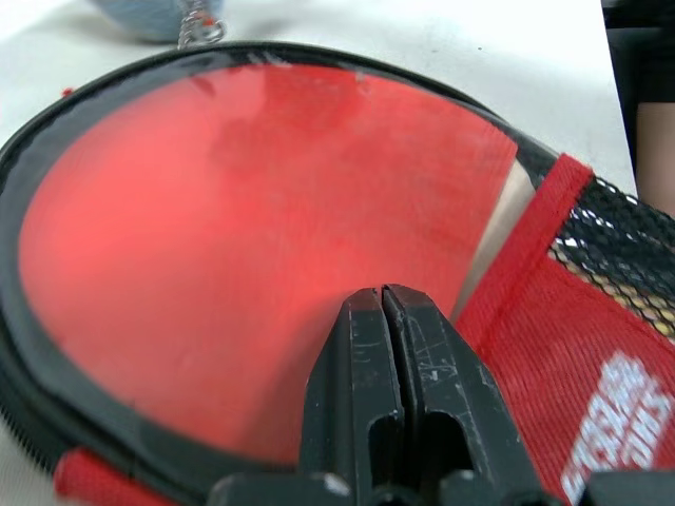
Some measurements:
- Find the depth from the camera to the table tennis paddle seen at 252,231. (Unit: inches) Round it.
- The depth is 5 inches.
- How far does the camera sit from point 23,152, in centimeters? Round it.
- Roughly 13 centimeters from the viewpoint.
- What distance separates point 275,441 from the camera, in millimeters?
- Around 85 millimeters.
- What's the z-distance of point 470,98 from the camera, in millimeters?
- 174 millimeters or so.
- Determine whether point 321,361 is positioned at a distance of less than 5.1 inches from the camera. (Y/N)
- Y
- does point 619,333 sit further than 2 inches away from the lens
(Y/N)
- Y
